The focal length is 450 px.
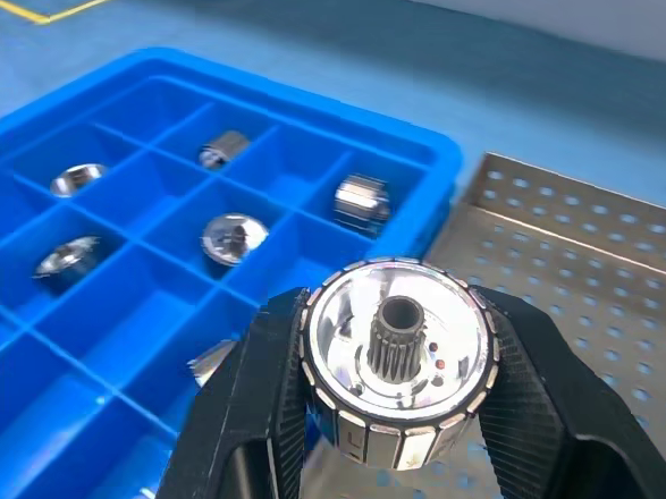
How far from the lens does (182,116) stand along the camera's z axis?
12.44 inches

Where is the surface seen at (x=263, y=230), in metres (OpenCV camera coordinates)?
(-0.038, -0.010, 0.249)

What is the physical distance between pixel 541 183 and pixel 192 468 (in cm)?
26.3

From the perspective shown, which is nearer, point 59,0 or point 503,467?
point 503,467

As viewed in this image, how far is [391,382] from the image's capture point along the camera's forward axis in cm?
7.5

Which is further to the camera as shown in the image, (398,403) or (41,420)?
(41,420)

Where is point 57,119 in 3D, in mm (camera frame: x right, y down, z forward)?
(-164, -77, 264)

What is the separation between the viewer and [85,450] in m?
0.166

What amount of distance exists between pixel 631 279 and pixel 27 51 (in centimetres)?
58.5

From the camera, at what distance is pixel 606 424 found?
0.058m

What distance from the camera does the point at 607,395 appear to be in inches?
2.43

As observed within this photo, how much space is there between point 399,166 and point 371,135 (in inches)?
0.96

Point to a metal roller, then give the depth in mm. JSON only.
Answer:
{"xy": [398, 357], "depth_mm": 75}

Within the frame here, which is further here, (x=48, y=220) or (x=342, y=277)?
(x=48, y=220)

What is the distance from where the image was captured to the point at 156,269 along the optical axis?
23.1 cm

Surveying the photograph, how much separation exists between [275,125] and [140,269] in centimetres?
12.1

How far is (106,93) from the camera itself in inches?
11.14

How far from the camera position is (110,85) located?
284 mm
